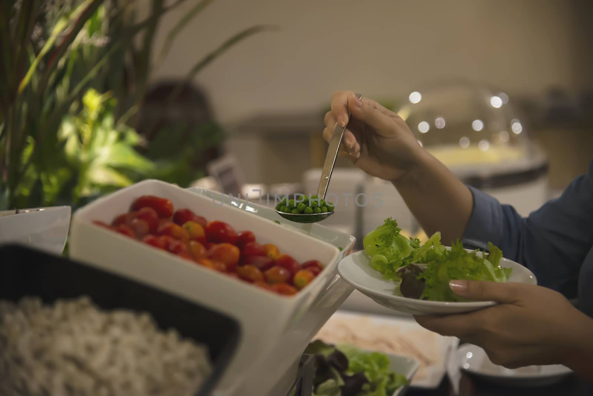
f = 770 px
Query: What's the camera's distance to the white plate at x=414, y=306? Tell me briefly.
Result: The depth is 66.8 centimeters.
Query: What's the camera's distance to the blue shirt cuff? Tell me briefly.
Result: The depth is 99.2 centimeters.
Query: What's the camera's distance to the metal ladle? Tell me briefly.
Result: The depth is 81.8 centimeters.
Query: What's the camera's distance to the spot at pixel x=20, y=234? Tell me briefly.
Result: The depth is 67.1 centimeters.
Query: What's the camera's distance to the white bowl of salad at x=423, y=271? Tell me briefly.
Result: The depth is 69.2 centimeters.
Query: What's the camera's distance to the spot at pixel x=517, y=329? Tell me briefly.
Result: The depth is 68.6 centimeters.
